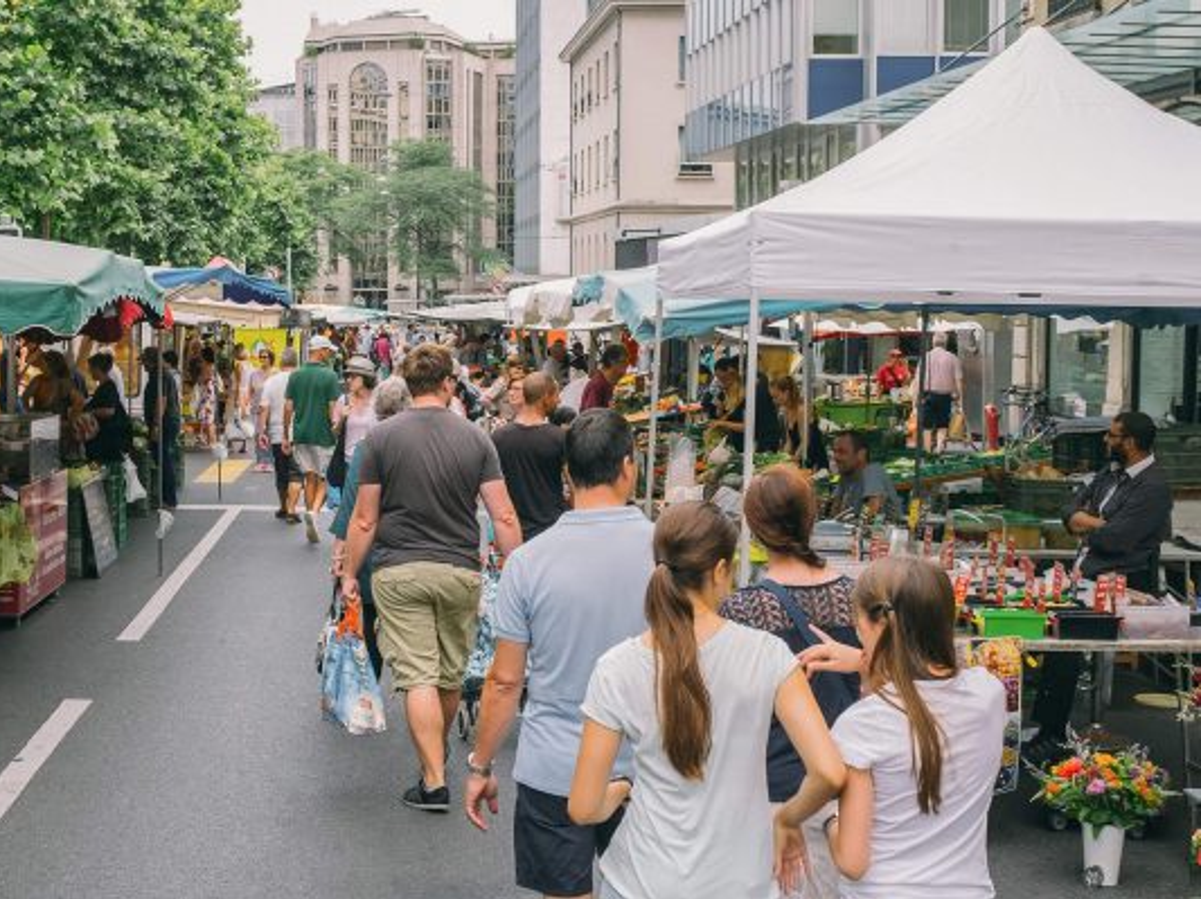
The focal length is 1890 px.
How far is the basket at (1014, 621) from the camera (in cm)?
790.2
